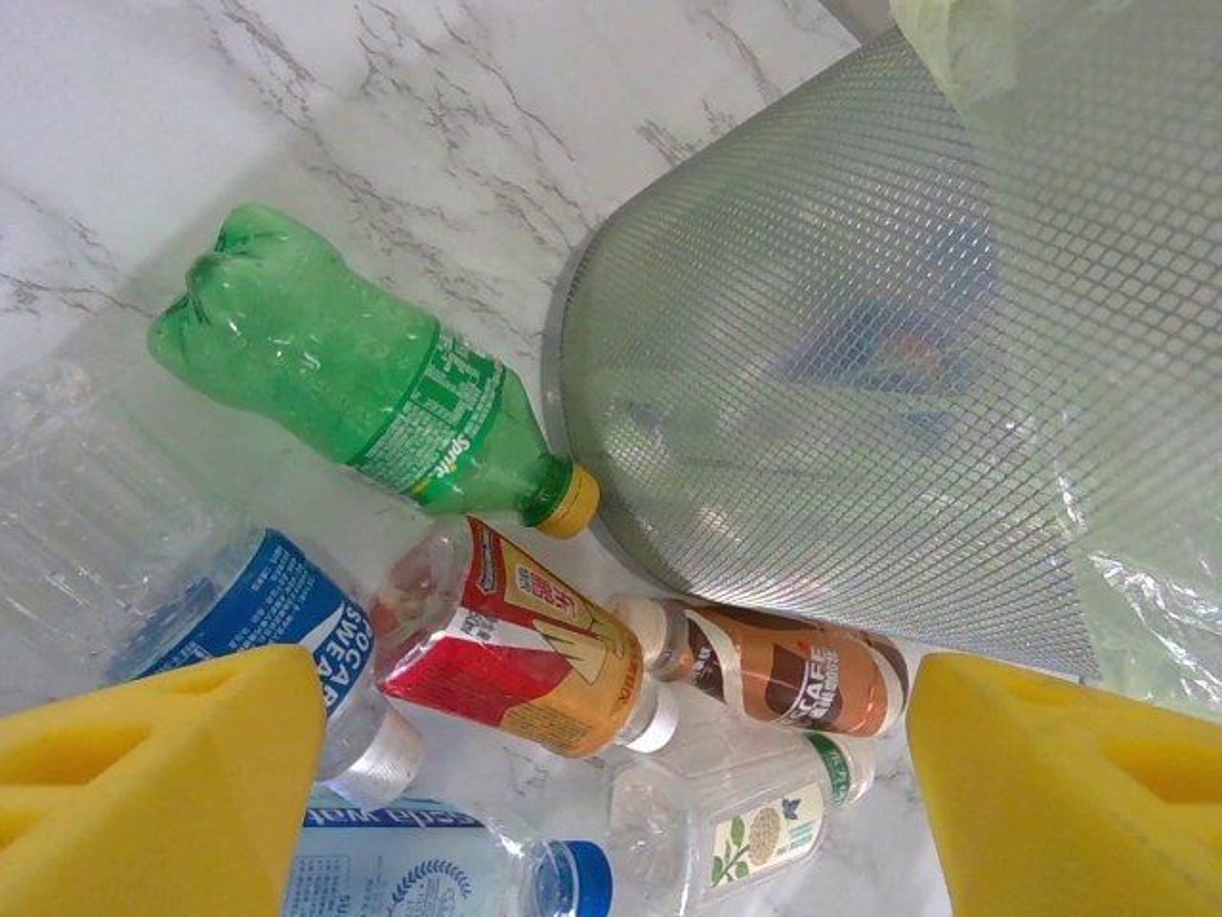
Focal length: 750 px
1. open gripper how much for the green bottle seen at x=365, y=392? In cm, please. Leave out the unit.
5.6
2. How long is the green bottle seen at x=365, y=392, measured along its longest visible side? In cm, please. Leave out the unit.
15.8
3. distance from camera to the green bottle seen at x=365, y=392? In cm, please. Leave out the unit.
23.2
